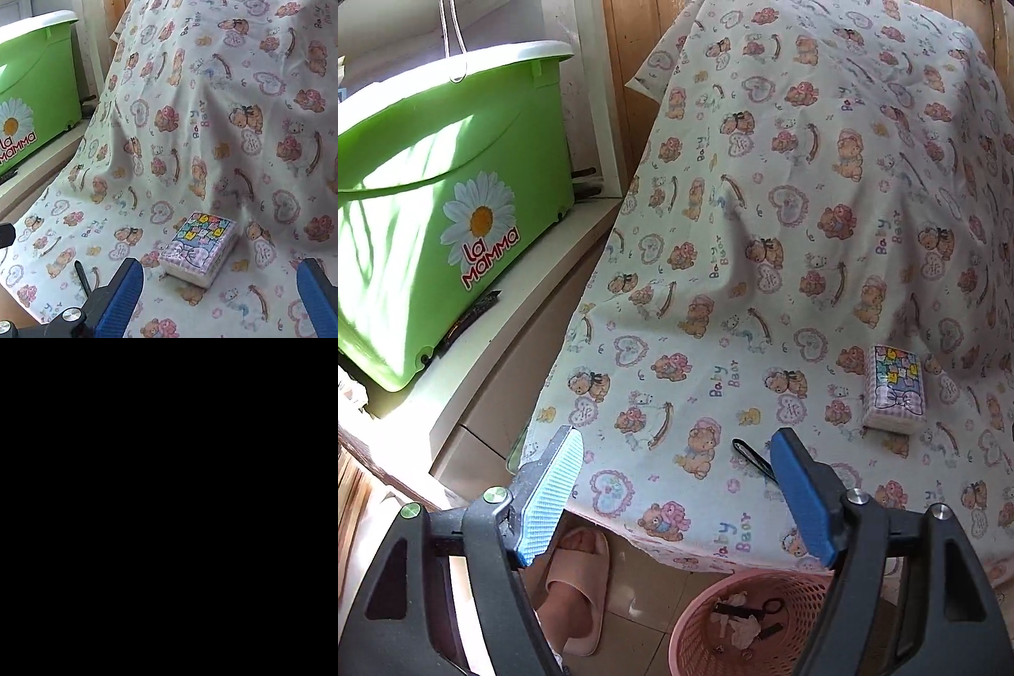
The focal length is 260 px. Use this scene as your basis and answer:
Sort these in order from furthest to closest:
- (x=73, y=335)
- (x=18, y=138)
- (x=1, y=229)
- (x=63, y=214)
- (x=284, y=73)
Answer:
(x=18, y=138)
(x=63, y=214)
(x=284, y=73)
(x=1, y=229)
(x=73, y=335)

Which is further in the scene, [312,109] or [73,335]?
[312,109]

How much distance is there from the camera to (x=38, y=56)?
45.8cm

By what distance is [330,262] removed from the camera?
0.21 meters

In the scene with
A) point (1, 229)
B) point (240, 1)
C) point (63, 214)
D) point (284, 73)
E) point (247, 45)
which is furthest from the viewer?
point (63, 214)

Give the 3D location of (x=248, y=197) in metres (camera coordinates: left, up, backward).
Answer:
(-0.085, -0.030, -0.273)

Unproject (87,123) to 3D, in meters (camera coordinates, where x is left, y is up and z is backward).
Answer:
(0.205, 0.113, -0.623)

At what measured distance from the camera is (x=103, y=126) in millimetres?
442

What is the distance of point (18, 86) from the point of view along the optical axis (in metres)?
0.44

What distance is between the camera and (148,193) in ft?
1.14

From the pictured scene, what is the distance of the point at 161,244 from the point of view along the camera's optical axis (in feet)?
0.93

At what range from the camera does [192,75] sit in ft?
0.88

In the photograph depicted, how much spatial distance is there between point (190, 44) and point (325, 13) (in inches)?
6.70

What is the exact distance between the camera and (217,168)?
271 millimetres

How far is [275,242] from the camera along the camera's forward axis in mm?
238

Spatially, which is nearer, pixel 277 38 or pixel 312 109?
pixel 312 109

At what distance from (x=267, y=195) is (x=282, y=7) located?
23.4cm

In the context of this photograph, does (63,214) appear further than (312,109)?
Yes

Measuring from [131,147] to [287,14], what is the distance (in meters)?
0.26

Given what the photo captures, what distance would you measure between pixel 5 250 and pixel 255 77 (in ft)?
1.29

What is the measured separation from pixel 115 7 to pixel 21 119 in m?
0.38

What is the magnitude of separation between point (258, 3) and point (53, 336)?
1.218 ft

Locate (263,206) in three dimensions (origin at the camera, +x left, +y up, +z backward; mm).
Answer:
(-99, -39, -262)
